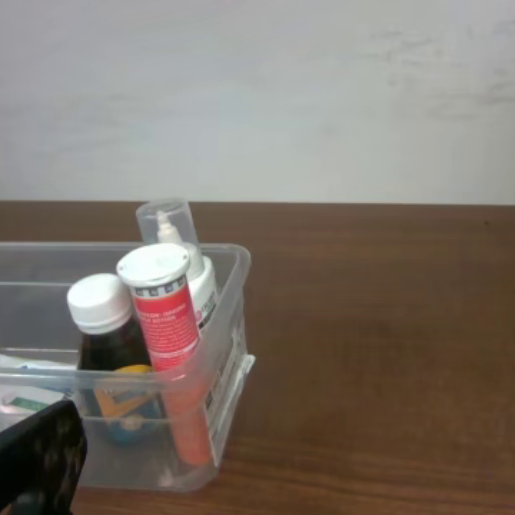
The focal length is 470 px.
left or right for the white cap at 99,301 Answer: left
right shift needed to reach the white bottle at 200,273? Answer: no
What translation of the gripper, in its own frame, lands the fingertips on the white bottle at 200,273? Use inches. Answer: left: 2.6 inches, then down: 2.3 inches, then forward: 7.3 inches
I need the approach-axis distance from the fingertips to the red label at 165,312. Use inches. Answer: 4.8 inches
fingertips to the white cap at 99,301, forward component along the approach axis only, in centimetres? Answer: 14.5 centimetres
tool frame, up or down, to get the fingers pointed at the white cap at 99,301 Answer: down
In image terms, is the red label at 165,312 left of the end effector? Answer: yes
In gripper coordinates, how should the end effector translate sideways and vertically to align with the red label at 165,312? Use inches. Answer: left: 2.7 inches, then down: 1.9 inches
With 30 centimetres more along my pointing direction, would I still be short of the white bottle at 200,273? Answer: no
